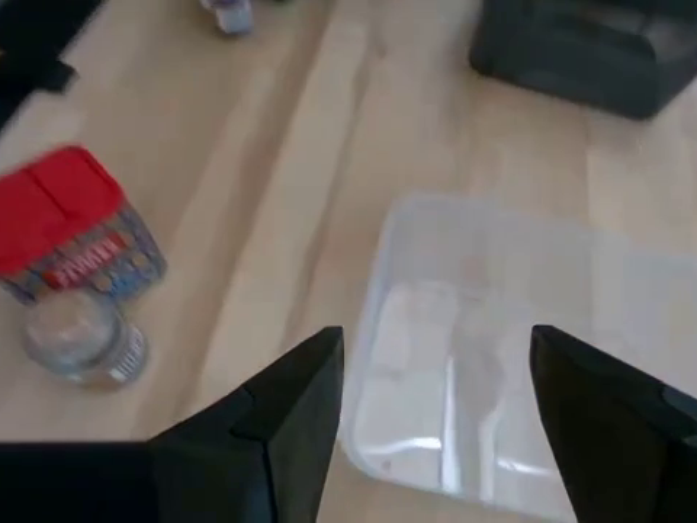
In this photo, is the gripper on the left or the right side of the lid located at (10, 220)?
A) left
B) right
B

In the camera image, which side of the hand is the red paprika box located at (47, 230) on: right or left?
A) left
B) right
A

